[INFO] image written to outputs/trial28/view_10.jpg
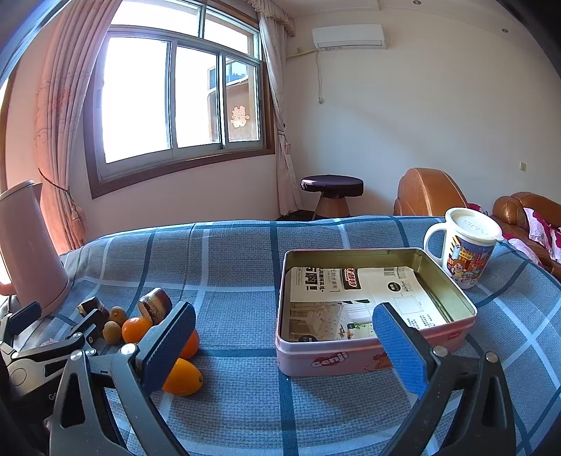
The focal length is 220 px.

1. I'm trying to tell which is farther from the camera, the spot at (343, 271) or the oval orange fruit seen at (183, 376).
spot at (343, 271)
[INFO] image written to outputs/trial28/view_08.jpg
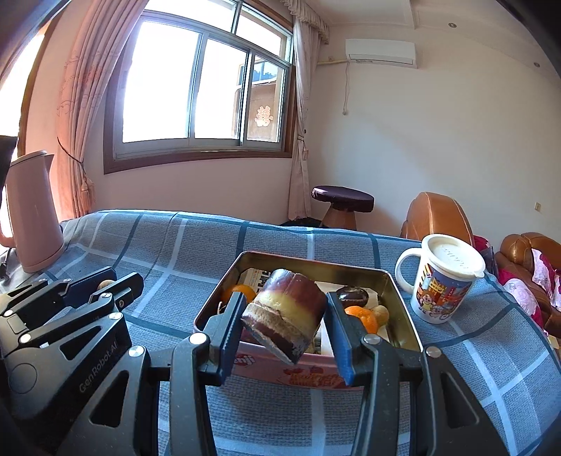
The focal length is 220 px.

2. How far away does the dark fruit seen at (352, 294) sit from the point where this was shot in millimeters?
243
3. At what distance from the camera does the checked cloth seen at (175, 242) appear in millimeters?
321
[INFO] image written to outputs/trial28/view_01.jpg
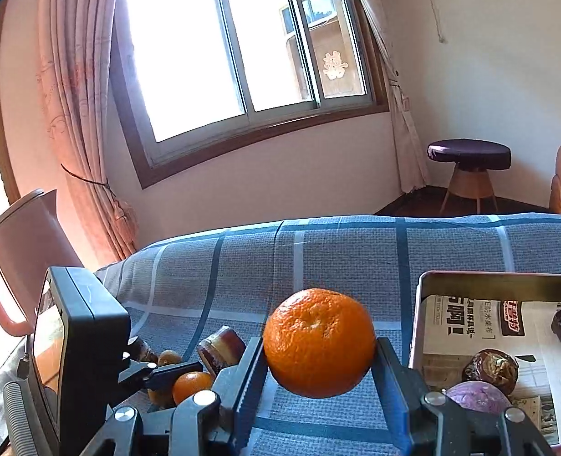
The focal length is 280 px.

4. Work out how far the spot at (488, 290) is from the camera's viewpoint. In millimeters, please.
183
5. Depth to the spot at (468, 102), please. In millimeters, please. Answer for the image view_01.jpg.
1713
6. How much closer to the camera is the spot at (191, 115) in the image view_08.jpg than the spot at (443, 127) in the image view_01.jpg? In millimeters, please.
773
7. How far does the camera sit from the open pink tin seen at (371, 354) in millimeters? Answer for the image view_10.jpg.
146
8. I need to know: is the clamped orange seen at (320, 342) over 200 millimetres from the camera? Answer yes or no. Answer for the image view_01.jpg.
no
